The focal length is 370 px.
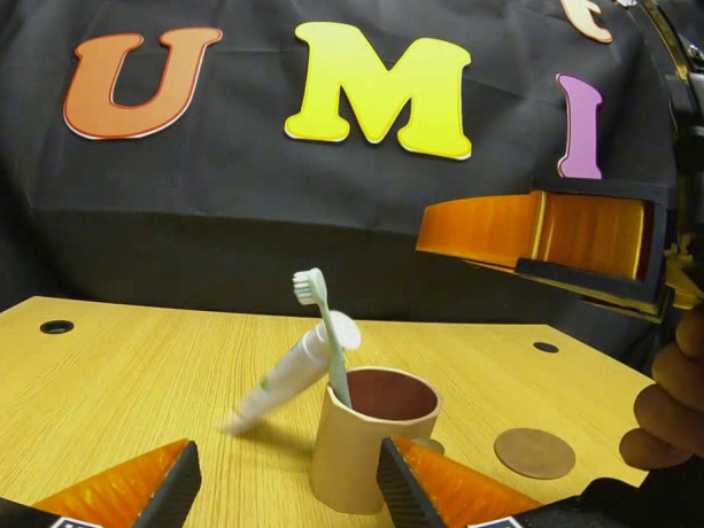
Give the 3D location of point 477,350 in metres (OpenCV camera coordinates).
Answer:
(0.209, 0.154, 0.562)

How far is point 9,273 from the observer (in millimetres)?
470

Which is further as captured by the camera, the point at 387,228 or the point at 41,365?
the point at 387,228

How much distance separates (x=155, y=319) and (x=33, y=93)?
1.862ft

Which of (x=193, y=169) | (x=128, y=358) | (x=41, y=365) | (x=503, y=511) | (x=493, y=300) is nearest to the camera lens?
(x=503, y=511)

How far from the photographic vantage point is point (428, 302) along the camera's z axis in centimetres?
67.7

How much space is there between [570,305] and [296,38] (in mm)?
851

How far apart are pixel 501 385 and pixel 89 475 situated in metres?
0.470

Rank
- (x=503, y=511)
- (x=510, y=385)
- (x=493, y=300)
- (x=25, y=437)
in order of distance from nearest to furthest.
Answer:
(x=503, y=511)
(x=25, y=437)
(x=510, y=385)
(x=493, y=300)

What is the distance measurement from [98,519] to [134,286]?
0.571 metres

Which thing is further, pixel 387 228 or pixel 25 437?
pixel 387 228

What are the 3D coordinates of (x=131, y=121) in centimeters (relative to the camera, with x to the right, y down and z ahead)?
(-36.2, -29.4, 50.5)

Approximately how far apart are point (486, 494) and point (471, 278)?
62.6cm

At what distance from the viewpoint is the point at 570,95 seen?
64.1cm

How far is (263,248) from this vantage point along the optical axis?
0.582m

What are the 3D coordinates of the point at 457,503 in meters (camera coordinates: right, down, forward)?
(0.035, 0.079, 0.085)

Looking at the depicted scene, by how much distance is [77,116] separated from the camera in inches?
18.55

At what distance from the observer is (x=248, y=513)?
17.4 cm

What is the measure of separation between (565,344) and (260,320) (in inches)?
23.44

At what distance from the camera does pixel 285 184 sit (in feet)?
1.903

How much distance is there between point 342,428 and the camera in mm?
190

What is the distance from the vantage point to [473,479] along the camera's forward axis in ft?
0.324

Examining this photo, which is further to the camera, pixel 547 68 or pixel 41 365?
pixel 547 68
